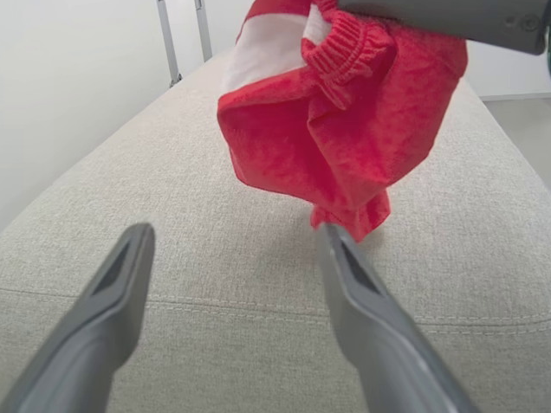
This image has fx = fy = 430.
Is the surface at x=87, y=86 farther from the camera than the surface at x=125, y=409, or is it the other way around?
the surface at x=87, y=86
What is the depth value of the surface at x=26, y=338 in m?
roughly 0.33 metres
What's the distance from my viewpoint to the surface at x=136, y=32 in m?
roughly 1.21 metres
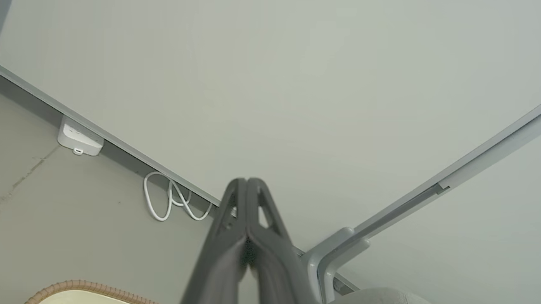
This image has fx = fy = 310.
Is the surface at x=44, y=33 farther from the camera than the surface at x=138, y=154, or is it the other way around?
the surface at x=138, y=154
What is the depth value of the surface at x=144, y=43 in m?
roughly 0.60 metres
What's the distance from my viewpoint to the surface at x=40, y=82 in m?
roughly 0.63 metres
